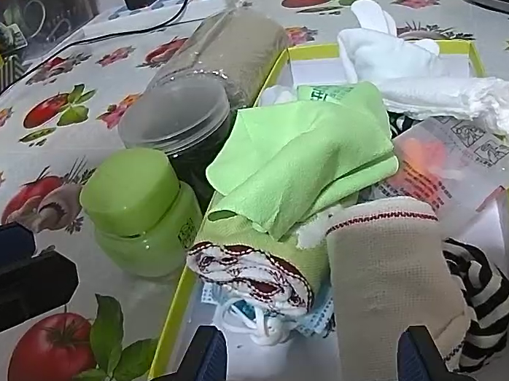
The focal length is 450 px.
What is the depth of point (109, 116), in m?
0.393
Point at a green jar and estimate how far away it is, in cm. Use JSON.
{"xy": [146, 218], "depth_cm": 20.7}
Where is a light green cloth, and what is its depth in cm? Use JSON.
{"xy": [288, 162], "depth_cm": 16.0}
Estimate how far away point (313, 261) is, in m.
0.168
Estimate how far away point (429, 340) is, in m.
0.107
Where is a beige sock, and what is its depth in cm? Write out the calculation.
Position in the image: (389, 270)
Endpoints: (335, 311), (462, 296)
Apparent size = √((462 - 335)² + (311 - 296)²) = 128 px
Actual size ≈ 4.5 cm
Distance = focal length · actual size / apparent size = 450 · 4.5 / 128 = 15.8 cm
